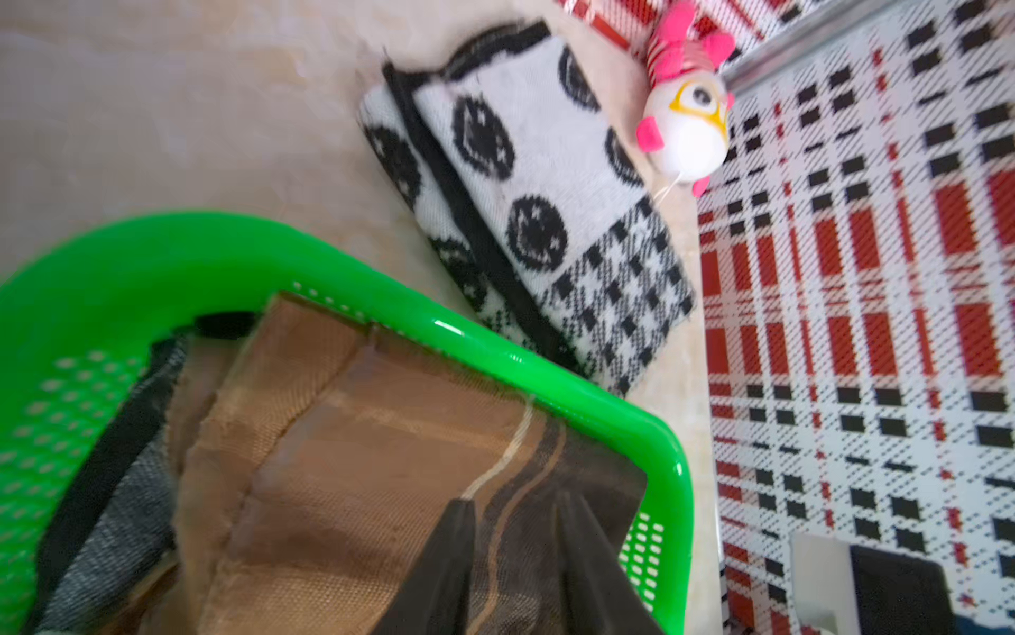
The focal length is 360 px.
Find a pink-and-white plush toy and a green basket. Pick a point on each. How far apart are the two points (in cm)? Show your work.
Pink-and-white plush toy: at (682, 128), depth ≈ 40.6 cm
Green basket: at (149, 272), depth ≈ 13.2 cm
Difference across the image ≈ 37.7 cm
Depth difference = 40.6 − 13.2 = 27.4 cm
Straight-line distance = √(difference across the image² + depth difference²) = √(37.7² + 27.4²) = 46.6 cm
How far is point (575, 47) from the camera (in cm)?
41.3
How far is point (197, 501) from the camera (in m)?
0.145
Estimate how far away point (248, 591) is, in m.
0.142
